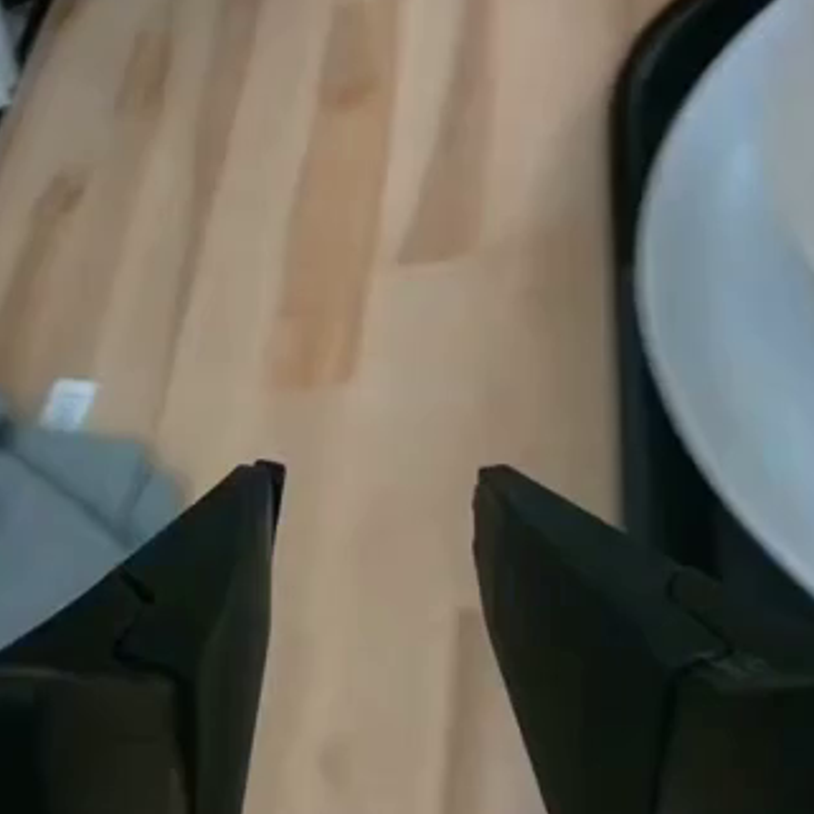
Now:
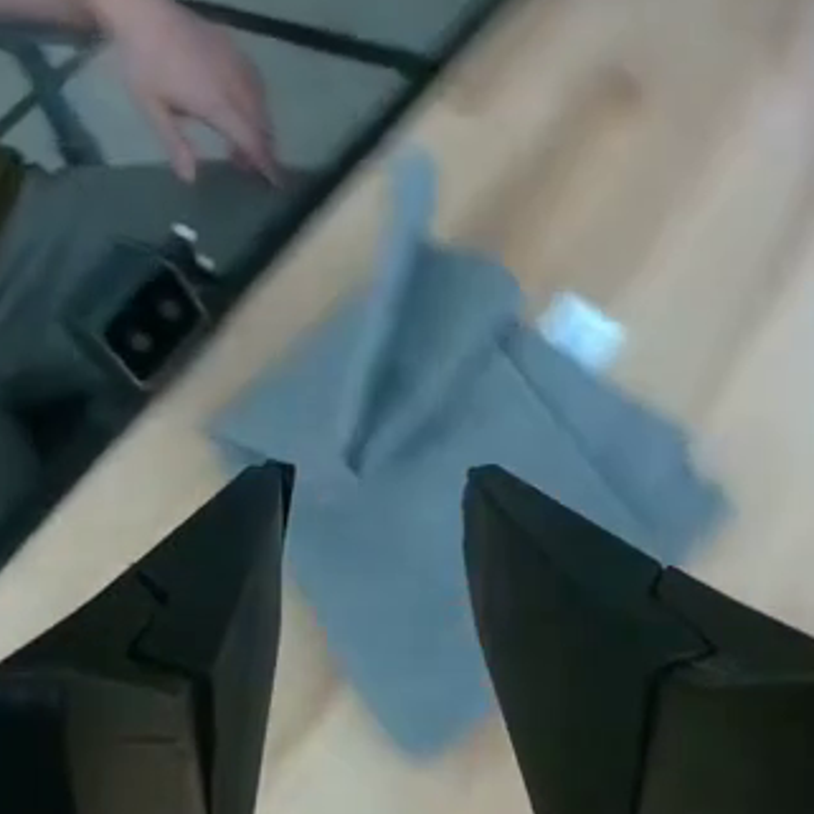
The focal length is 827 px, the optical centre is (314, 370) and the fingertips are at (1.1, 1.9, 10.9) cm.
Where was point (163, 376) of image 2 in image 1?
out of view
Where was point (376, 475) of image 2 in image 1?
out of view
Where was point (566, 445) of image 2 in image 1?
[64, 502]
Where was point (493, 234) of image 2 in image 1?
out of view
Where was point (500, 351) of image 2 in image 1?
out of view
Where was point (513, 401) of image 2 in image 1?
[20, 485]
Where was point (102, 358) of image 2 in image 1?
out of view
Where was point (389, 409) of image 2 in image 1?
out of view
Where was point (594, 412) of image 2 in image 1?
[77, 462]
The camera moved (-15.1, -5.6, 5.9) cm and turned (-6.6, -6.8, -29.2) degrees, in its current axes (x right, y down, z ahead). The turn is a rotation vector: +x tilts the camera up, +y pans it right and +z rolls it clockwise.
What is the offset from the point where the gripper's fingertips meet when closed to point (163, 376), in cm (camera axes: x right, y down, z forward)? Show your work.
In image 1: out of view, so can't triangulate
Estimated depth ≈ 35.0 cm
Right of the camera = (x - centre x) * depth / focal length = (163 - 314) * 35.0 / 827 = -6.4 cm
Down from the camera = (y - centre y) * depth / focal length = (376 - 370) * 35.0 / 827 = 0.3 cm
From the fingertips = (right, down, depth) - fingertips = (-6.4, 0.3, 35.0) - (1.1, 1.9, 10.9) = (-7.5, -1.6, 24.1) cm
Would closing now pinch that exact spot? no
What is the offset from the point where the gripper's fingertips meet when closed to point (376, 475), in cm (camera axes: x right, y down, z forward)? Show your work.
In image 1: out of view, so can't triangulate
Estimated depth ≈ 29.3 cm
Right of the camera = (x - centre x) * depth / focal length = (376 - 314) * 29.3 / 827 = 2.2 cm
Down from the camera = (y - centre y) * depth / focal length = (475 - 370) * 29.3 / 827 = 3.7 cm
From the fingertips = (right, down, depth) - fingertips = (2.2, 3.7, 29.3) - (1.1, 1.9, 10.9) = (1.1, 1.8, 18.4) cm
Would closing now pinch that exact spot? no
